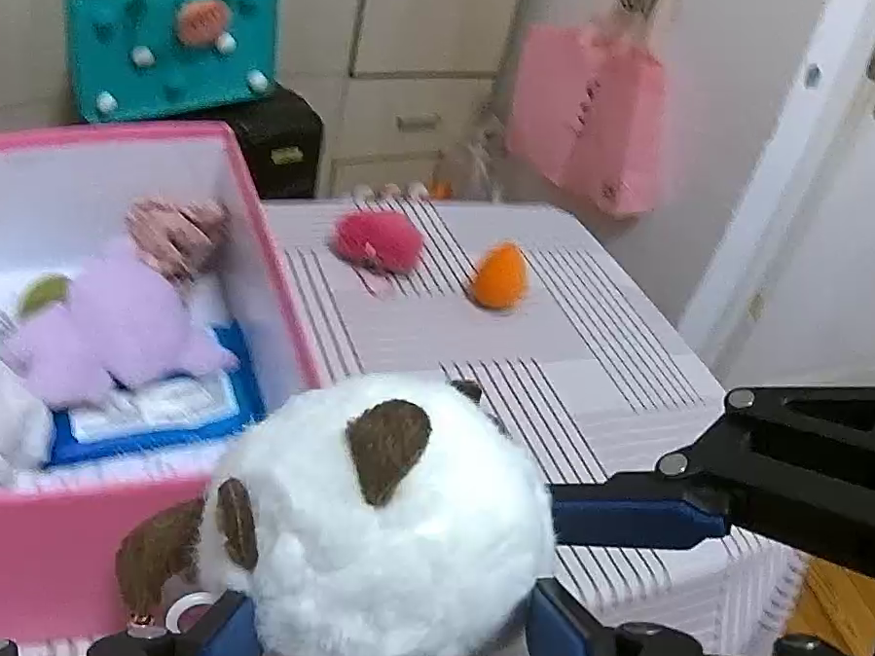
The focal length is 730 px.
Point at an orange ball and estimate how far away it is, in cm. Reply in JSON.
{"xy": [498, 286], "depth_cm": 51.5}
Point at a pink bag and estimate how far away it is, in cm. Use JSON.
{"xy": [585, 124], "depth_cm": 110.5}
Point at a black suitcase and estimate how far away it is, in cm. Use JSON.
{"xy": [276, 128], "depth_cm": 99.9}
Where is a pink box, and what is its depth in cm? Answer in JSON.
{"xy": [18, 207], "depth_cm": 41.6}
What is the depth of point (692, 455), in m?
0.164
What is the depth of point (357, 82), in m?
1.246
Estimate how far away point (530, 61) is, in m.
1.153
